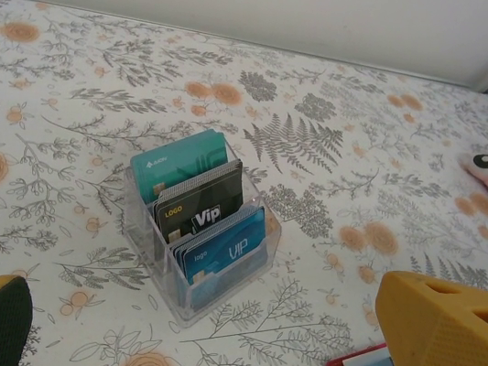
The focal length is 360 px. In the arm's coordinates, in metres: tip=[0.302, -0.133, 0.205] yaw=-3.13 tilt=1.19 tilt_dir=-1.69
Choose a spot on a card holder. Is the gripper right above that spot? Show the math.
Card holder: at (189, 303)
Going straight down, the gripper lands: below the picture
Offset right in the picture ~ 0.044 m
Offset up in the picture ~ 0.059 m
Picture right, in the arm's axes = (cos(yaw), sin(yaw)) = (cos(-3.13), sin(-3.13)) = (-1.000, -0.012)
Picture up, in the arm's axes = (-sin(yaw), cos(yaw)) = (0.012, -1.000)
Move = offset right * picture right + offset up * picture up = 0.044 * (-1.000, -0.012) + 0.059 * (0.012, -1.000) = (-0.043, -0.060) m
Target = tip + move = (0.302, -0.133) + (-0.043, -0.060) = (0.259, -0.193) m
Length of the move = sqrt((-0.043)**2 + (-0.060)**2) = 0.074 m
Lined up (within 0.02 m)? 0.074 >= 0.02, so no
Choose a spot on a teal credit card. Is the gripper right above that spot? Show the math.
Teal credit card: at (167, 166)
Going straight down, the gripper lands: below the picture
Offset right in the picture ~ 0.013 m
Offset up in the picture ~ 0.151 m
Picture right, in the arm's axes = (cos(yaw), sin(yaw)) = (cos(-3.13), sin(-3.13)) = (-1.000, -0.012)
Picture up, in the arm's axes = (-sin(yaw), cos(yaw)) = (0.012, -1.000)
Move = offset right * picture right + offset up * picture up = 0.013 * (-1.000, -0.012) + 0.151 * (0.012, -1.000) = (-0.011, -0.151) m
Target = tip + move = (0.302, -0.133) + (-0.011, -0.151) = (0.291, -0.284) m
Length of the move = sqrt((-0.011)**2 + (-0.151)**2) = 0.151 m
Lined up (within 0.02 m)? 0.151 >= 0.02, so no
